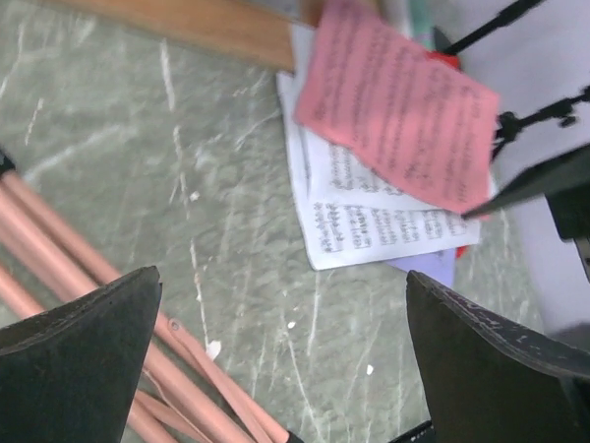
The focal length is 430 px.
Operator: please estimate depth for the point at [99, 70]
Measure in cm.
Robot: 33.8 centimetres.
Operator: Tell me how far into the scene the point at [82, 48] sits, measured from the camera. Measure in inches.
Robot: 13.1 inches.
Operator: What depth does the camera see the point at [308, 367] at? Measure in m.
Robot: 0.382 metres.
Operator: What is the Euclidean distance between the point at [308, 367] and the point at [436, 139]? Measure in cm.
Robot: 34.5 centimetres.
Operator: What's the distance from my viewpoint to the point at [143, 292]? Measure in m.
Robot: 0.133 metres.
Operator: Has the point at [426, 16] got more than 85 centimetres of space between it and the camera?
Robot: No.
